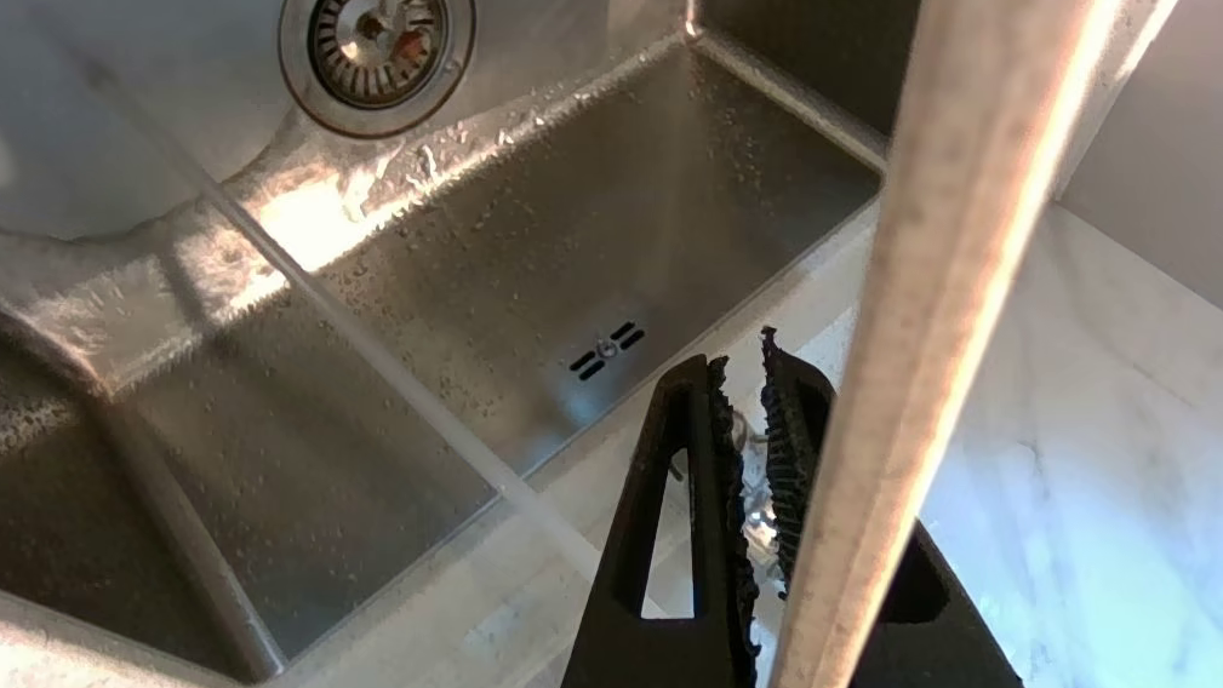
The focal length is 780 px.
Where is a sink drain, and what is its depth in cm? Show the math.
Pixel: (373, 22)
Edge pixels: (280, 53), (468, 53)
Span in pixels = 468 − 280 = 188 px
Real span ≈ 11.1 cm
Distance = focal length × real span ÷ span in pixels = 780 × 11.1 ÷ 188 = 46.1 cm
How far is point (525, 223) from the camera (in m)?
0.52
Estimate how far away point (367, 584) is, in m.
0.41
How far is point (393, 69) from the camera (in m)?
0.45
